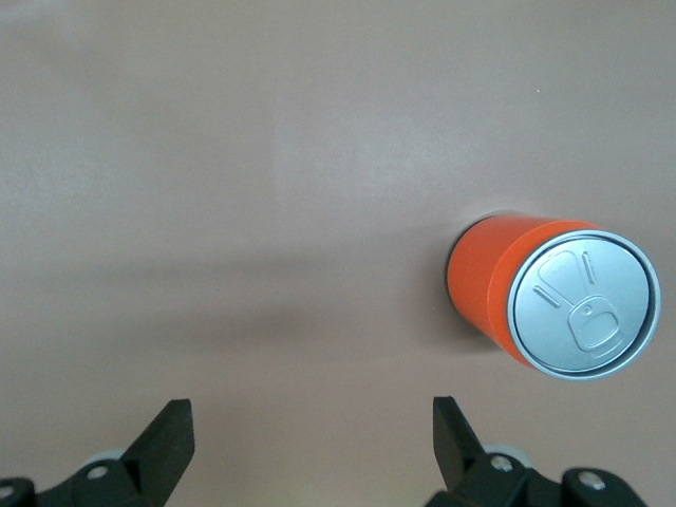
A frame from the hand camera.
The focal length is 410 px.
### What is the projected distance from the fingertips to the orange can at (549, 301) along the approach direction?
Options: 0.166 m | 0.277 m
0.277 m

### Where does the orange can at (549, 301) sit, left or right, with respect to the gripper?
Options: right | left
right

